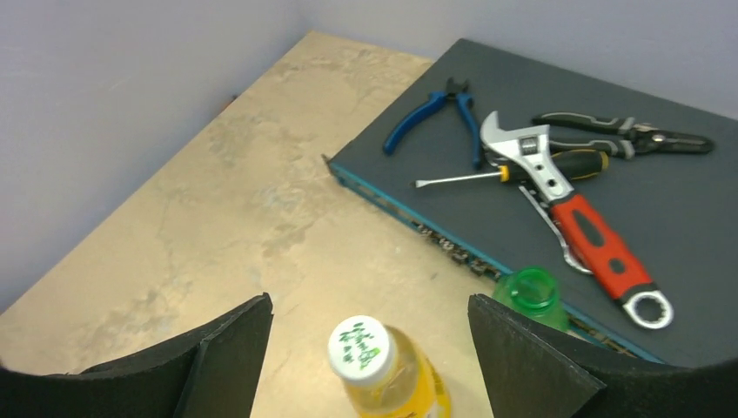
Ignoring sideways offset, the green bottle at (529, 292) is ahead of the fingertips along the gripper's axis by 6cm.
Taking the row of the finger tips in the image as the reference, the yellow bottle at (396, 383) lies below it.
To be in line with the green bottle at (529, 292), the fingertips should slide 10cm right.
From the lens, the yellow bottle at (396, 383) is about 18cm away.
